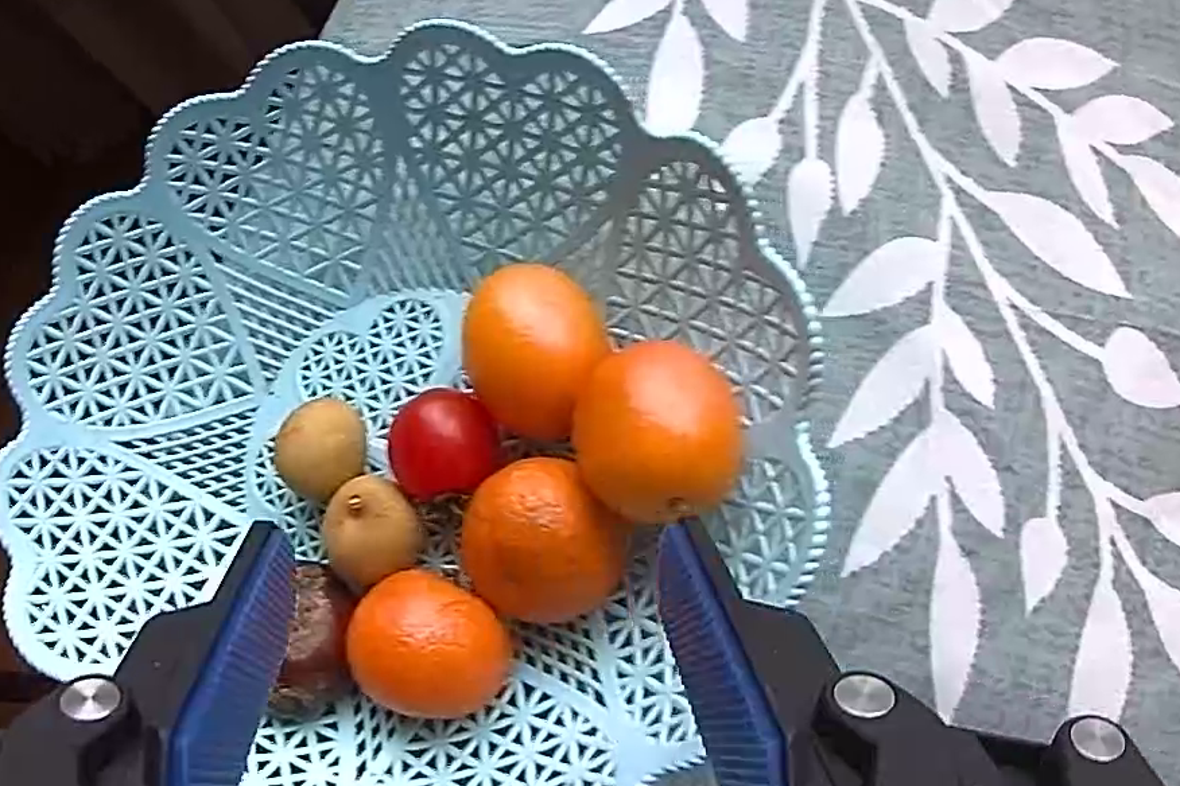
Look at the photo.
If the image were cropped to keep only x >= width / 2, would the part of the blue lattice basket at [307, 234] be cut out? yes
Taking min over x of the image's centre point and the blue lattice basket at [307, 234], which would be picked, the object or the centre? the object
